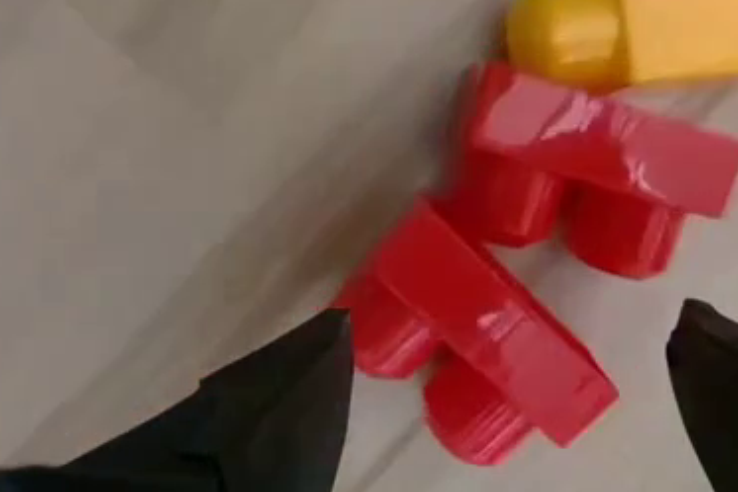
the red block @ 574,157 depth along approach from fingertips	4.1 centimetres.
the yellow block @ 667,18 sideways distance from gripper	3.9 centimetres right.
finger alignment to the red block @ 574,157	1.7 centimetres right, 1.9 centimetres up.
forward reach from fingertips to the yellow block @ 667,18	5.5 centimetres.
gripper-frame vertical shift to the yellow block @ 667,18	4.8 centimetres up.
